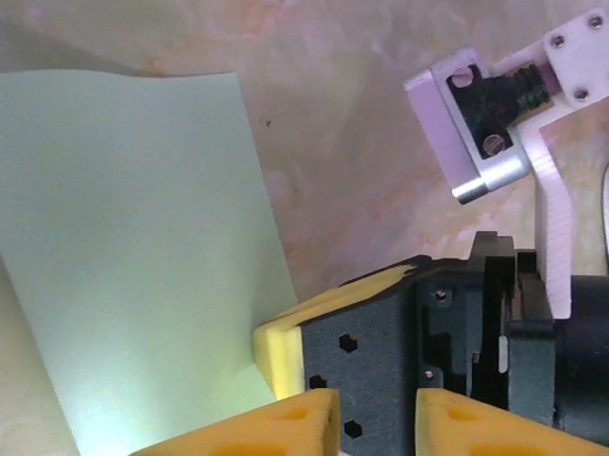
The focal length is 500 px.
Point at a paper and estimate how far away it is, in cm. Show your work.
Position in the image: (118, 184)
Endpoints: (14, 284), (272, 213)
Apparent size = √((272 - 14)² + (284 - 213)²) = 268 px
Real size ≈ 8.4 cm
Distance from the camera = focal length · real size / apparent size = 500 · 8.4 / 268 = 15.7 cm
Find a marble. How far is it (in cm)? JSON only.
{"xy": [323, 14], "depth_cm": 20.9}
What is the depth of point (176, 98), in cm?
16.4
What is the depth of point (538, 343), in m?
0.106
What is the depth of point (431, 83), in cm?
13.4
